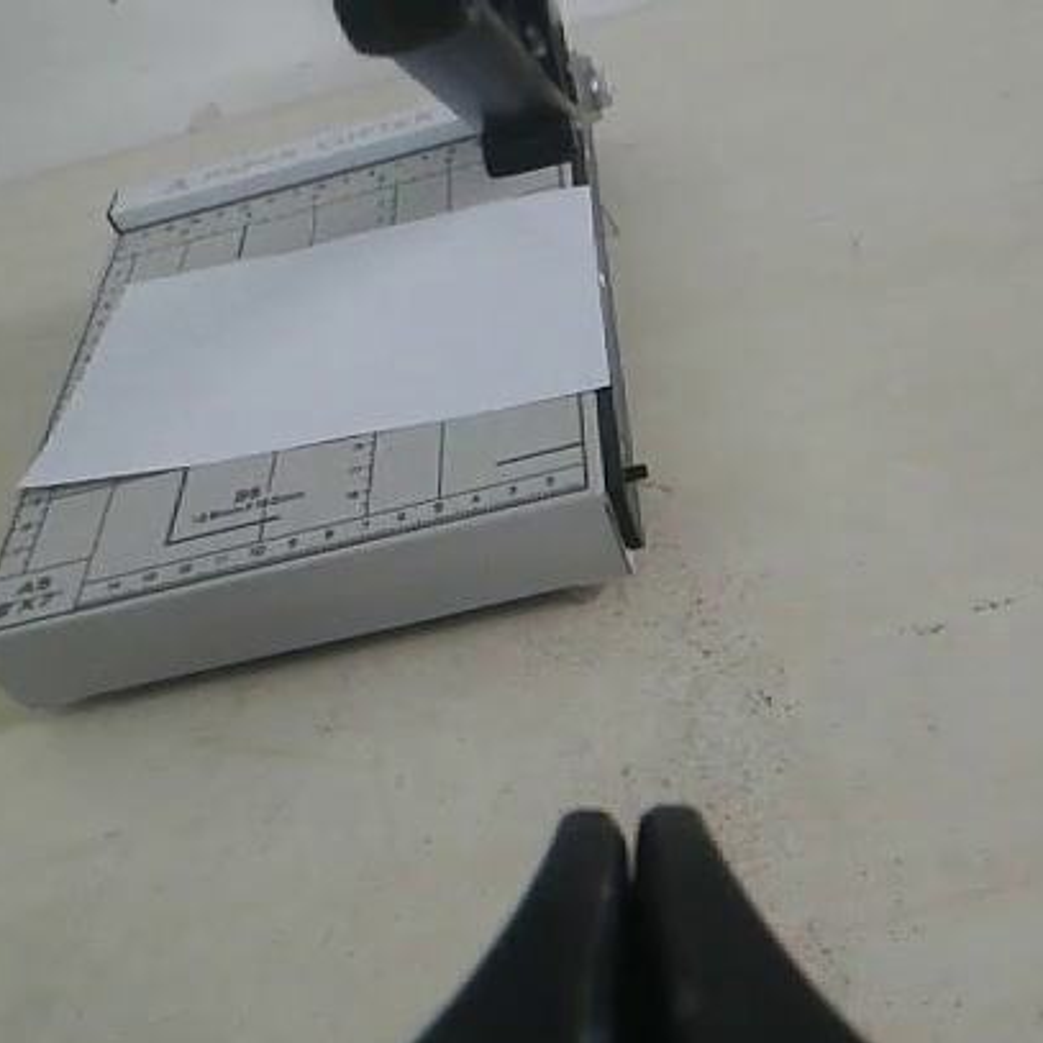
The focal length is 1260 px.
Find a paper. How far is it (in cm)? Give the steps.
Pixel: (462, 313)
Edges: (75, 389), (598, 285)
Size in the image = √((598 − 75)² + (389 − 285)²) = 533 px
Real size ≈ 17.4 cm
Depth = focal length × real size ÷ size in the image = 1260 × 17.4 ÷ 533 = 41.1 cm
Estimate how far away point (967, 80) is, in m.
0.474
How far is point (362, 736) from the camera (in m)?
0.332
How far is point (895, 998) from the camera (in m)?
0.251
